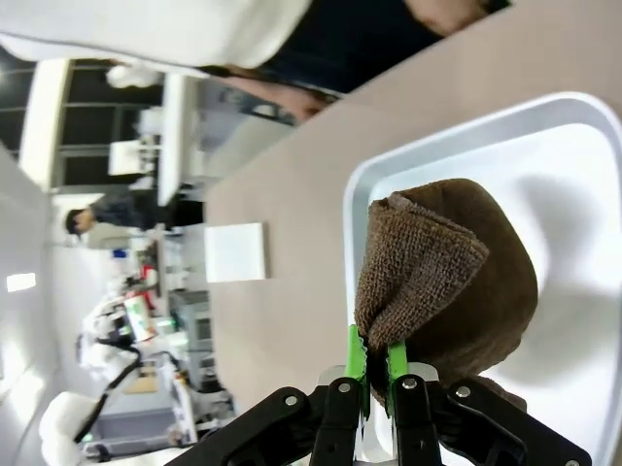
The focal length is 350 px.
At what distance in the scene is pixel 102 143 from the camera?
539.9cm

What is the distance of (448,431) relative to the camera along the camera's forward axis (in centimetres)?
8.9

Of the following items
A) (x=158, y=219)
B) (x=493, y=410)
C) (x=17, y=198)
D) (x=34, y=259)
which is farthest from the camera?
(x=34, y=259)

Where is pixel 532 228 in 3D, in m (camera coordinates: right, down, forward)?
(0.168, -0.012, 0.227)

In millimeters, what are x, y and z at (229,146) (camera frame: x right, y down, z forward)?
(-686, -886, 3076)

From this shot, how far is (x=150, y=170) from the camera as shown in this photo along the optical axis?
15.062 ft

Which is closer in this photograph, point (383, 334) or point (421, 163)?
point (383, 334)

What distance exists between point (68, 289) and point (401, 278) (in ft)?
19.967

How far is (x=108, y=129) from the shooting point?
544.8 centimetres

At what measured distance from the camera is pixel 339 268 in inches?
17.62

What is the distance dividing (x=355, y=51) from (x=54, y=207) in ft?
19.740

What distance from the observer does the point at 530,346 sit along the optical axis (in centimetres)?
22.6

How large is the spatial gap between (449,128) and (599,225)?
0.522ft

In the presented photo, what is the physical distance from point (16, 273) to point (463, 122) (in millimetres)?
4639

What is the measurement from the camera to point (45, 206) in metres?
4.703

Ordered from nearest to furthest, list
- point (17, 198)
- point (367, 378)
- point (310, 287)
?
point (367, 378), point (310, 287), point (17, 198)

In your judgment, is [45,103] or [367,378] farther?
[45,103]

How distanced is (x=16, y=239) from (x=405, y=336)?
187.36 inches

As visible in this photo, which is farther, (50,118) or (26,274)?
(50,118)

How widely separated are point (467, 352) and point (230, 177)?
2.488 feet

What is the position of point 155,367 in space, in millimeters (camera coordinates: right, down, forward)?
(-1390, 1138, 2941)

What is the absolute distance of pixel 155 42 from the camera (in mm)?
371

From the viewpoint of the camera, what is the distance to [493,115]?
228 millimetres
